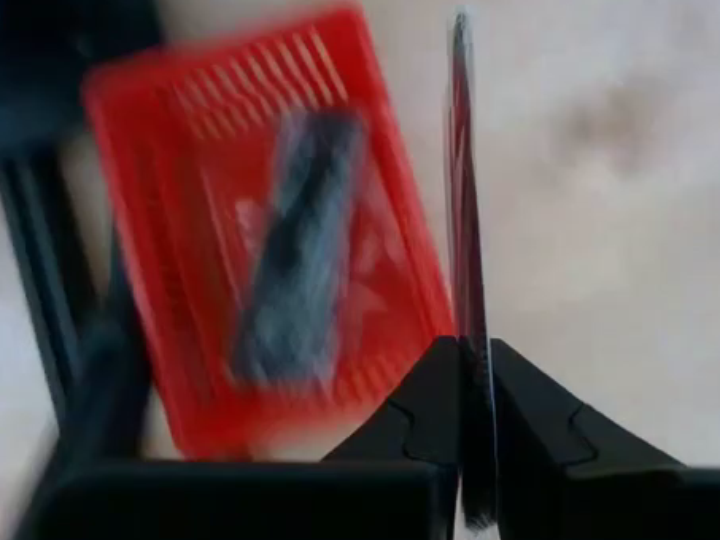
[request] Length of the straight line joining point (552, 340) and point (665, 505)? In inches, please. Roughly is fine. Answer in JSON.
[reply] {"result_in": 8}
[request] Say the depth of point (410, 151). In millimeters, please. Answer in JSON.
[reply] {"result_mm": 245}
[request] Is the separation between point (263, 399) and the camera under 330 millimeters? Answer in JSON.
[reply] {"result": true}
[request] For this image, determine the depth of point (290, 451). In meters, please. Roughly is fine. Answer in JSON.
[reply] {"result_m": 0.24}
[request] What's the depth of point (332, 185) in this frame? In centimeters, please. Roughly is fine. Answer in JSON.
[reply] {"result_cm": 23}
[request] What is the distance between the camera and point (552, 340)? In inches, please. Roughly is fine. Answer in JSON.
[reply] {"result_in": 9}
